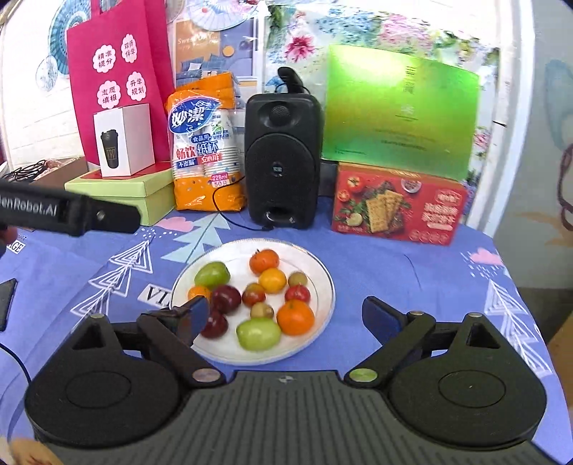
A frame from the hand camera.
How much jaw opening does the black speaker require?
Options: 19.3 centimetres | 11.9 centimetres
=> 11.9 centimetres
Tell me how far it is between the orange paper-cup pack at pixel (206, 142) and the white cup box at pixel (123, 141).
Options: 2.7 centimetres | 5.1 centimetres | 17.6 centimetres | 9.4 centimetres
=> 17.6 centimetres
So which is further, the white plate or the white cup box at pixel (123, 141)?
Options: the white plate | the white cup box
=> the white cup box
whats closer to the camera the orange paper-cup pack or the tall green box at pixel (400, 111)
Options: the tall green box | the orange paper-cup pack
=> the tall green box
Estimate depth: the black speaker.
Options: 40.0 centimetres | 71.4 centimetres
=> 40.0 centimetres
